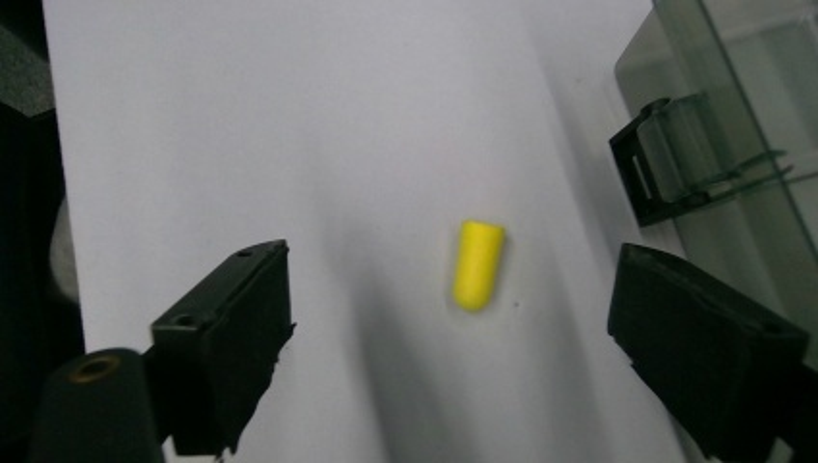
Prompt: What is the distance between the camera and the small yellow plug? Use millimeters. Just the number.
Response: 114

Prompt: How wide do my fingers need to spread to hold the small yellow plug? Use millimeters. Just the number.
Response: 13

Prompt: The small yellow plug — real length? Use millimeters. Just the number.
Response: 25

